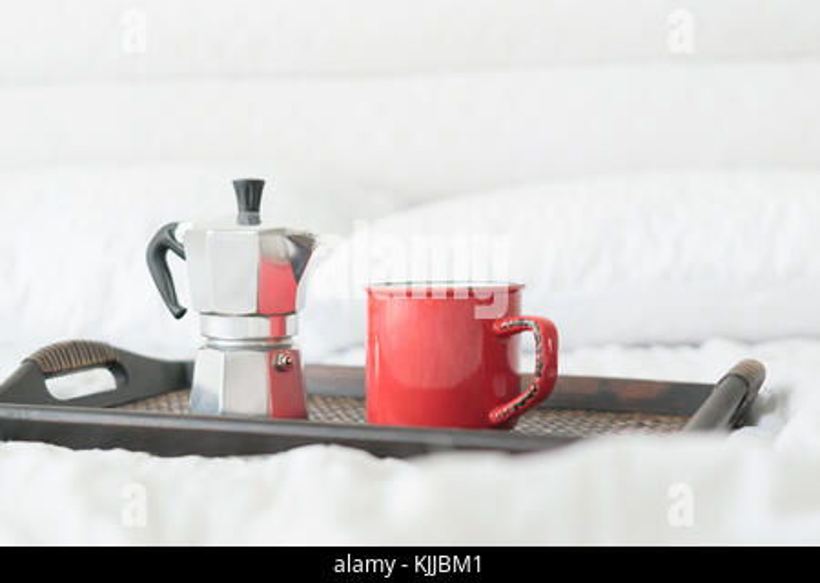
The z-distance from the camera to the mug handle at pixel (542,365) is 739 millimeters.
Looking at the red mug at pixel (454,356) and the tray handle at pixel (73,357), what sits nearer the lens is the red mug.
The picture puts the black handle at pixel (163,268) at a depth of 828 millimeters.
